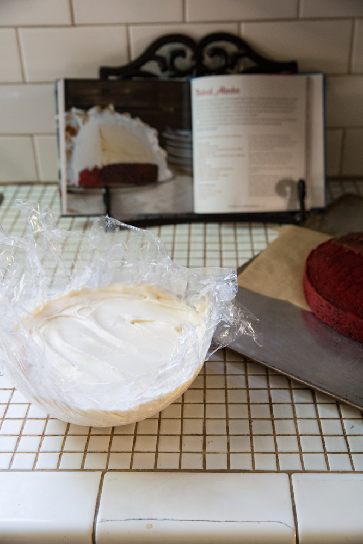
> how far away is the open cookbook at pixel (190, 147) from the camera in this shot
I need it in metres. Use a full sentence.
From where the picture was taken, the open cookbook at pixel (190, 147) is about 1.25 m away.
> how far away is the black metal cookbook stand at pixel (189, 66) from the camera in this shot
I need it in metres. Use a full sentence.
The black metal cookbook stand at pixel (189, 66) has a depth from the camera of 1.28 m.
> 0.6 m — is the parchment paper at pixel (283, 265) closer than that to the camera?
no
